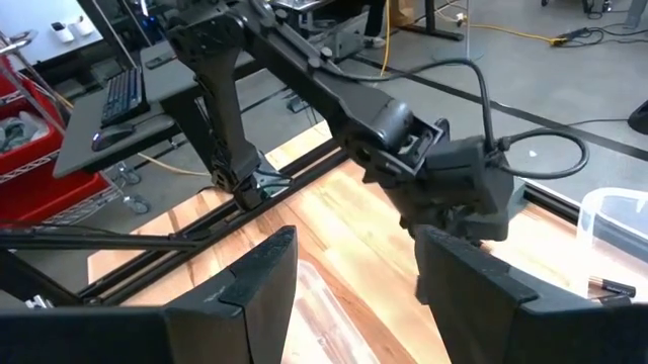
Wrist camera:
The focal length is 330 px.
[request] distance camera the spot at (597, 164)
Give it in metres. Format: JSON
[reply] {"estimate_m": 1.68}
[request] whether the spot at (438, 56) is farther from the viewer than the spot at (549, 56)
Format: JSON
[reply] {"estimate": true}
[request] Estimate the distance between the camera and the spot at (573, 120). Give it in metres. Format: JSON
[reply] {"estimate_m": 1.94}
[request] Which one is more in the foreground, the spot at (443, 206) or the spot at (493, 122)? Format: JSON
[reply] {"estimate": "spot at (443, 206)"}
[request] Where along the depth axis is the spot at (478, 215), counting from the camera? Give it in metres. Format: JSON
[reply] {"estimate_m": 0.37}
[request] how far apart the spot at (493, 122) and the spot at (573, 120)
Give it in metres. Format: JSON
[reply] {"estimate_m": 0.43}
